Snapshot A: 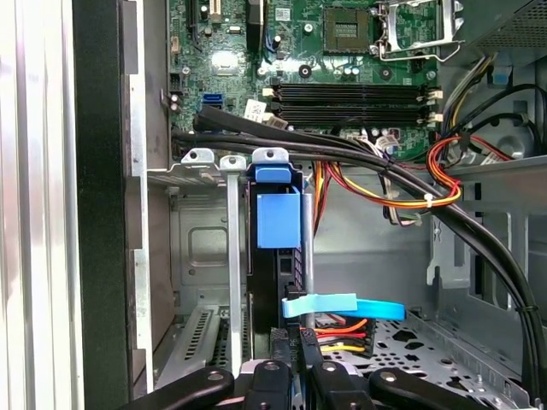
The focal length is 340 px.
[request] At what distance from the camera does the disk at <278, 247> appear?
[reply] Roughly 16.5cm
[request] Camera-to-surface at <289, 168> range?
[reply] Roughly 16.5cm
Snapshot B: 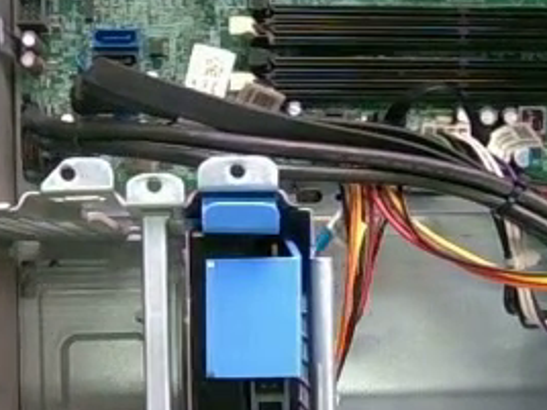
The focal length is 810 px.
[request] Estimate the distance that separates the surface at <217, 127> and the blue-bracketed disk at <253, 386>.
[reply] Roughly 10.0cm
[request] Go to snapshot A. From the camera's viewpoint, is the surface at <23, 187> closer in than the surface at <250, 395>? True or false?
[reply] False
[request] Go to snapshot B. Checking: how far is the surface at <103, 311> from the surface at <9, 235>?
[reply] Roughly 5.9cm
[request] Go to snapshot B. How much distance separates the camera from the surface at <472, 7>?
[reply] Roughly 33.1cm
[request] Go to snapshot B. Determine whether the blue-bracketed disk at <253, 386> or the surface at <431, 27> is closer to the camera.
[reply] The blue-bracketed disk at <253, 386>
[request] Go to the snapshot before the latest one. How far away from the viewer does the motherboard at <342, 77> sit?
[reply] Roughly 30.6cm
